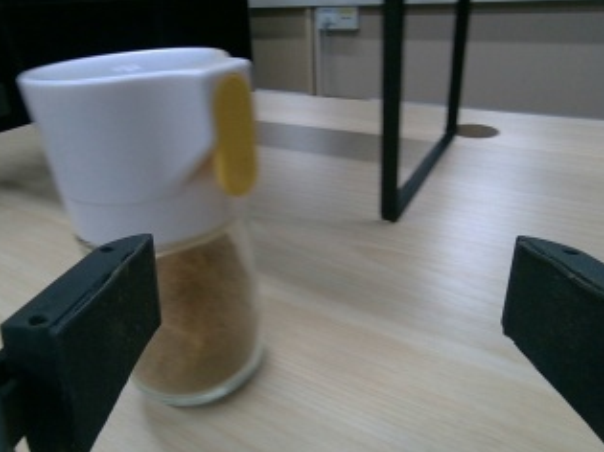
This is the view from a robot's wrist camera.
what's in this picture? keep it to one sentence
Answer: a glass jar of brown powder with a white top stands on a light wood table between two dark gripper fingers, with an upright metal frame behind it.
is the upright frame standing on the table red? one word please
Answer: black
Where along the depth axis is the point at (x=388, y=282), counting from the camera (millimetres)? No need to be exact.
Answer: about 288 millimeters
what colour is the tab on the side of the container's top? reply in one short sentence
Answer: the tab is yellow.
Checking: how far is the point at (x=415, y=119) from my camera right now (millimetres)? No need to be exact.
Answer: about 571 millimeters
